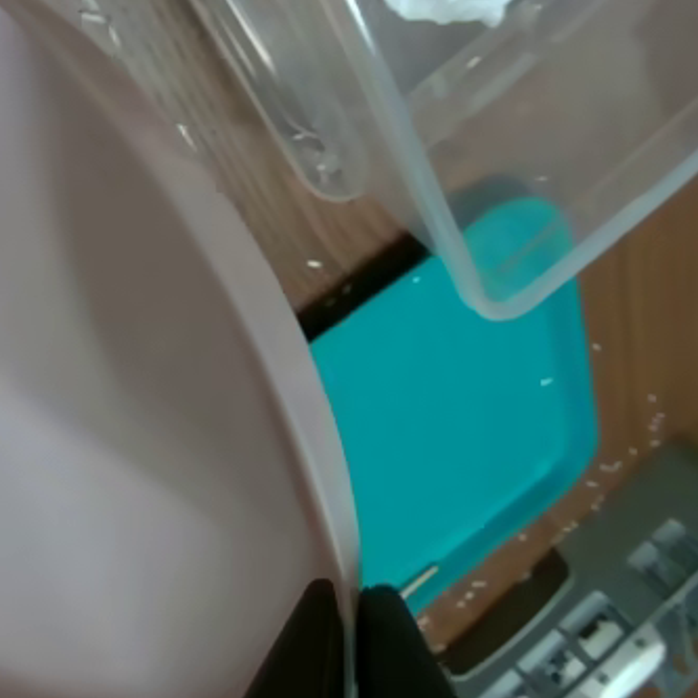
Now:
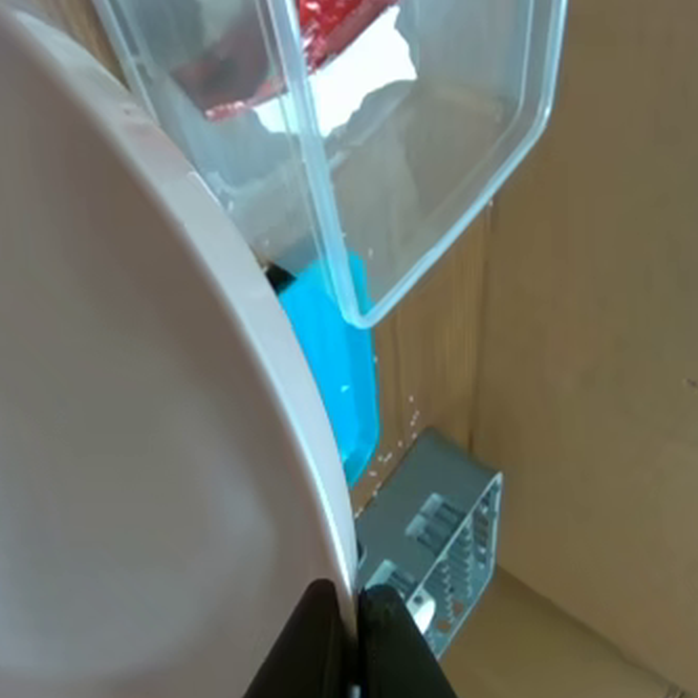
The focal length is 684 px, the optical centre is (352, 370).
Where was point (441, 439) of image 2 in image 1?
[695, 452]
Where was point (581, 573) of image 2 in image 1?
out of view
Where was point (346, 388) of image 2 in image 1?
[549, 382]
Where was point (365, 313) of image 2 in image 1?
[507, 297]
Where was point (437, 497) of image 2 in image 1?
[676, 525]
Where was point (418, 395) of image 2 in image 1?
[662, 393]
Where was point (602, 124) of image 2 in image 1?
out of view
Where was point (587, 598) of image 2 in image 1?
out of view
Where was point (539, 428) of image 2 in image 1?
out of view
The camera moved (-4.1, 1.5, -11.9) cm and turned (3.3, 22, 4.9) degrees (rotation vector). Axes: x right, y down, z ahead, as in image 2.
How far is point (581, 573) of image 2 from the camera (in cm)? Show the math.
Match in image 1: out of view, so can't triangulate
Estimated depth ≈ 110.7 cm
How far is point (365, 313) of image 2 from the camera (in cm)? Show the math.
Match in image 1: (507, 297)
Lens distortion: small
With the camera's turn undone = (507, 297) rotated by (-3.3, -22, -4.9) degrees = (236, 336)
Parallax in x = 236 − 365 = -129 px
Pixels from centre = 236 − 352 = -116 px
Depth = (focal length × move right − pixels from centre × move ahead) ÷ parallax = (684 × (-4.1) − (-116) × (-11.9)) ÷ (-129) = (-2804.4 − 1380.4) ÷ (-129) = -4184.8 ÷ (-129) = 32.4 cm
